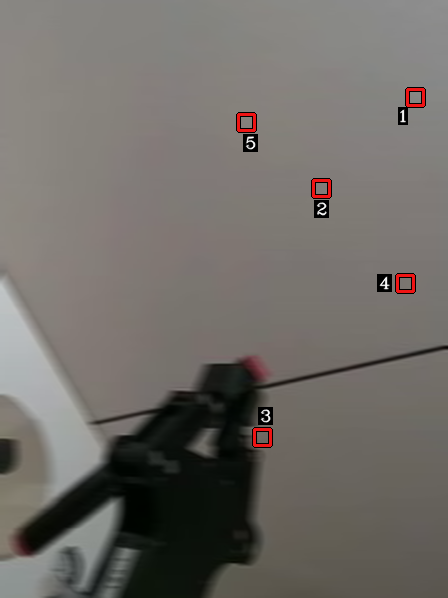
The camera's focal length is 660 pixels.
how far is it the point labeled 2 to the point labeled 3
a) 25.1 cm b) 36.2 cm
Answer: a
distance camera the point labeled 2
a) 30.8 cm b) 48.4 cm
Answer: b
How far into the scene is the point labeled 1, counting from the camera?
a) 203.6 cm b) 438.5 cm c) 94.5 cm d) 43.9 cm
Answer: d
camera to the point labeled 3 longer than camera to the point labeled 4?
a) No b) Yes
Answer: b
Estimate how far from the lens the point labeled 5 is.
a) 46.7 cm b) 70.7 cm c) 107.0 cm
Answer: a
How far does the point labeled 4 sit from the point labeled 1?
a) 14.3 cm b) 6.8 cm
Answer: a
